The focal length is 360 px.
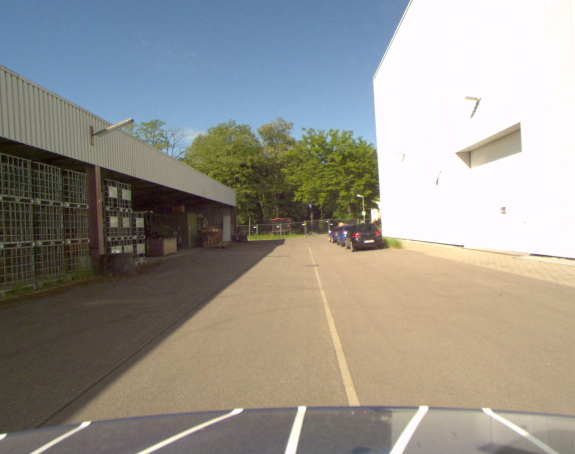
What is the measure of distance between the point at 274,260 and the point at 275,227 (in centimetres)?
3442

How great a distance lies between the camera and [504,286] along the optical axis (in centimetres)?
790

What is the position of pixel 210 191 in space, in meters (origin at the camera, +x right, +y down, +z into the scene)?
(-5.94, -2.71, 28.19)

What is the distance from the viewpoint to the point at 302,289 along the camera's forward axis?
9.73 meters

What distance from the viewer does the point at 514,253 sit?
42.7 ft

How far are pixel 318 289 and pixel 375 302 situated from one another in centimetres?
239

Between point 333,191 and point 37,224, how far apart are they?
145 ft

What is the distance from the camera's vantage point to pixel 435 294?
7.69 metres

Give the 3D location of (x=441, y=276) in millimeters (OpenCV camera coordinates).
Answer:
(4290, 1385, 9829)

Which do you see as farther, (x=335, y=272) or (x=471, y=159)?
(x=471, y=159)

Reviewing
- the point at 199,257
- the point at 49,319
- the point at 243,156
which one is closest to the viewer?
the point at 49,319

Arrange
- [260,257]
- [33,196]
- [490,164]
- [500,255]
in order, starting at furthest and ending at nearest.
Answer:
[260,257] → [490,164] → [500,255] → [33,196]

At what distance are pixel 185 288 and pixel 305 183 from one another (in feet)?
136

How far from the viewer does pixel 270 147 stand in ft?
191

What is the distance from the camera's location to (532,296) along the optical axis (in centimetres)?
688

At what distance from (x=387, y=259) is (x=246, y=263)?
6.33m

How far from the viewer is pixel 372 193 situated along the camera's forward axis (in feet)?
160

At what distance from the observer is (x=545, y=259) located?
409 inches

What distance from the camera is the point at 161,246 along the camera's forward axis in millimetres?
20895

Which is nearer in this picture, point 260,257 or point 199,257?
point 260,257

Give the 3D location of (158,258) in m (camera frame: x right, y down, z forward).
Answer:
(-7.16, 1.77, 20.40)

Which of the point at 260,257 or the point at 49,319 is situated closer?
the point at 49,319

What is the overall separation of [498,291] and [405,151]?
18.2 m
